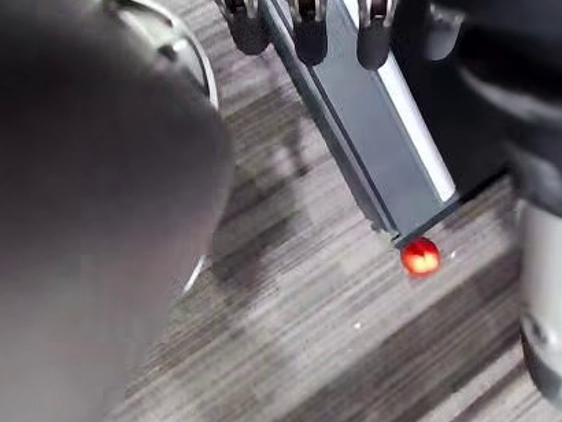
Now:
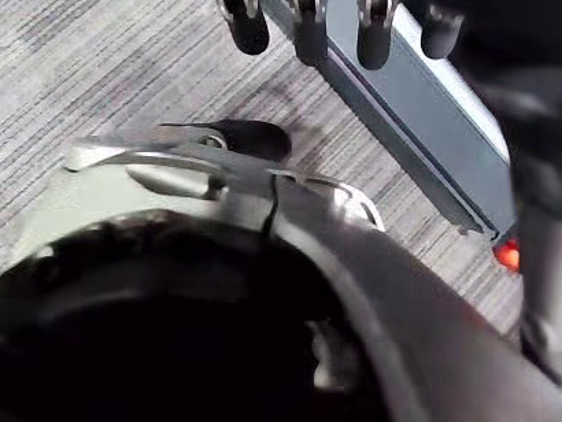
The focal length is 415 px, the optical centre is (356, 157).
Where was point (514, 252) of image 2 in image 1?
[419, 257]
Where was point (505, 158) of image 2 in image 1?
[423, 162]
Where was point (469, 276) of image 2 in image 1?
[370, 272]
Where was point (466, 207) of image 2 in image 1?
[374, 202]
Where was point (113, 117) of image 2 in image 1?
hidden
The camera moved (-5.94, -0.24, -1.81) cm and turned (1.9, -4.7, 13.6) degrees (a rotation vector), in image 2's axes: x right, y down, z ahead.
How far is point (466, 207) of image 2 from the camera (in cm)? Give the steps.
In image 1: (374, 202)
Lens distortion: small
Corrected for the turn = (374, 202) rotated by (-1.9, 4.7, -13.6) degrees = (420, 207)
Shift in x = 420 − 466 = -46 px
Pixels from centre = 420 − 356 = 64 px
Depth = (focal length × move right − pixels from centre × move ahead) / shift = (415 × (-5.94) − 64 × (-1.81)) / (-46) = (-2465.1 − (-115.84)) / (-46) = -2349.26 / (-46) = 51.1 cm
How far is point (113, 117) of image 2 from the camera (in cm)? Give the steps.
In image 1: hidden, so can't triangulate
Depth by eye ≈ 55.3 cm
